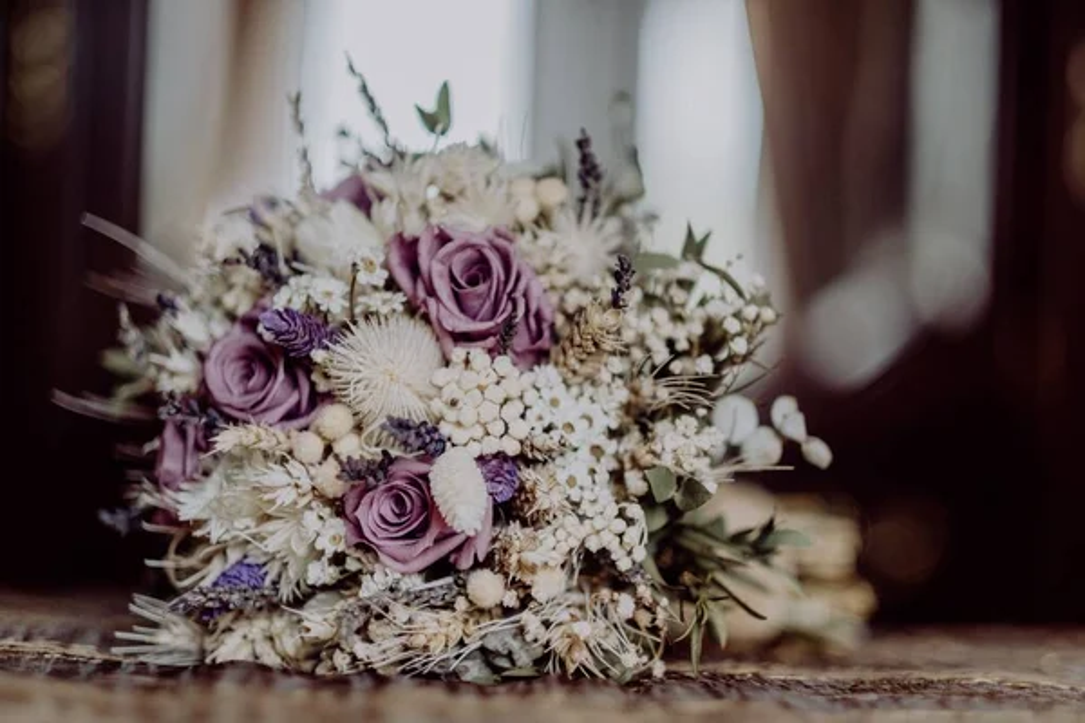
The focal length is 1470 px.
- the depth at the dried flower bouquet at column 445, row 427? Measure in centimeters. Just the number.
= 48.1
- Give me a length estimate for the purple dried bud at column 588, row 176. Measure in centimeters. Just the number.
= 3.2
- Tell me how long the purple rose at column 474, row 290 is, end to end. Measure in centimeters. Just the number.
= 6.3
